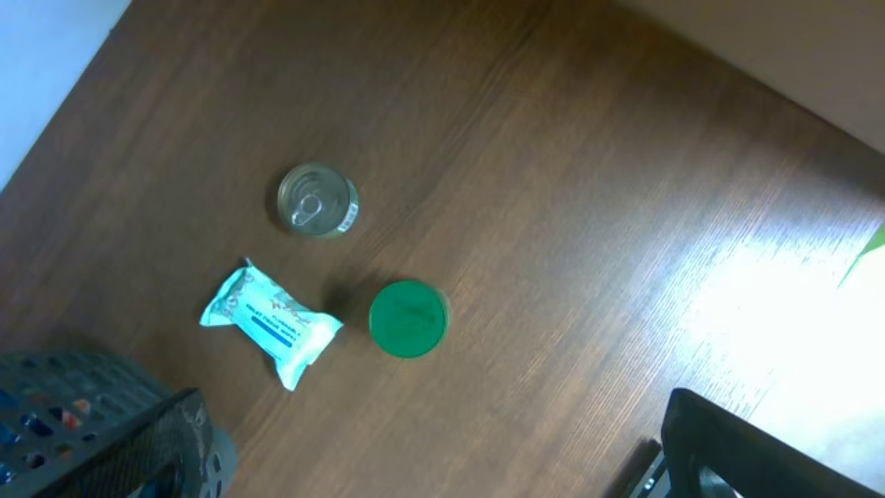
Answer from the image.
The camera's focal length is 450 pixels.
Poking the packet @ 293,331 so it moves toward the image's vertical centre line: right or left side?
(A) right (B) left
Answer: (B)
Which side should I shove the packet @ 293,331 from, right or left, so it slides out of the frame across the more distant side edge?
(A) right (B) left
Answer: (B)
